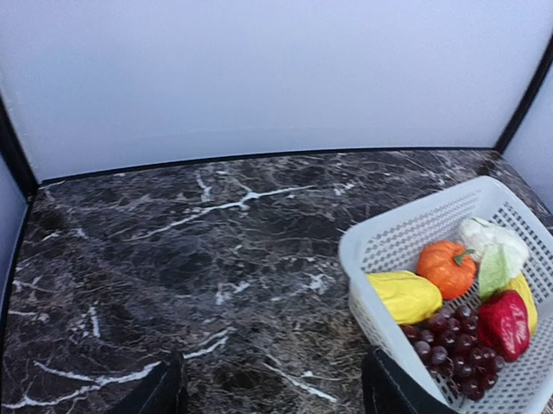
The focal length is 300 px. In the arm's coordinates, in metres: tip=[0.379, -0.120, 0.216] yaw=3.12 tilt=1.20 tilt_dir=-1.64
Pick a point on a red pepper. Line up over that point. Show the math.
Red pepper: pixel (504, 331)
Where the gripper would land: (246, 412)
Error right in the picture ≈ 0.291 m
Error up in the picture ≈ 0.045 m
Picture right, in the arm's axes = (cos(yaw), sin(yaw)) = (cos(3.12), sin(3.12)) = (-1.000, 0.022)
Picture up, in the arm's axes = (-sin(yaw), cos(yaw)) = (-0.022, -1.000)
Move = error right × picture right + error up × picture up = 0.291 × (-1.000, 0.022) + 0.045 × (-0.022, -1.000) = (-0.292, -0.039) m
Target = tip + move = (0.379, -0.120) + (-0.292, -0.039) = (0.087, -0.159) m
Length of the move = √((-0.292)² + (-0.039)²) = 0.295 m
Already lined up (within 0.02 m)? 0.295 ≥ 0.02, so no
